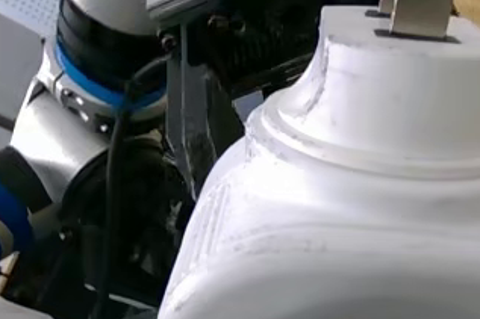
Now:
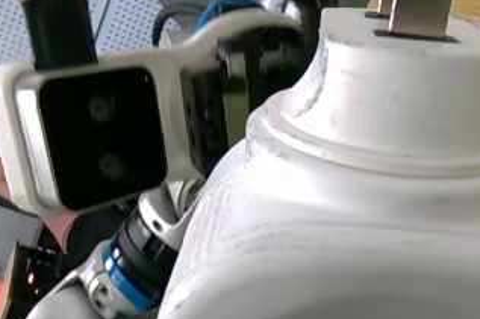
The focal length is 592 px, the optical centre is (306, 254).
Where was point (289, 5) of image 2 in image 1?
out of view
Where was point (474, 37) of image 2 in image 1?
on the gripper
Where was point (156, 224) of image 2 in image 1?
hidden
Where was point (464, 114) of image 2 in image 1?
on the gripper
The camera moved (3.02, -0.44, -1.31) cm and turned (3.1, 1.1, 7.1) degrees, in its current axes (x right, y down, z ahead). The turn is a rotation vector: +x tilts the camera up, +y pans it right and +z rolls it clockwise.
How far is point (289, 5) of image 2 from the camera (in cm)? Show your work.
Match in image 1: out of view, so can't triangulate
Depth by eye: about 20.8 cm
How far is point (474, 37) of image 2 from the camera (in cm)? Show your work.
Match in image 1: it moves with the camera, so can't triangulate
Depth by eye: about 7.0 cm
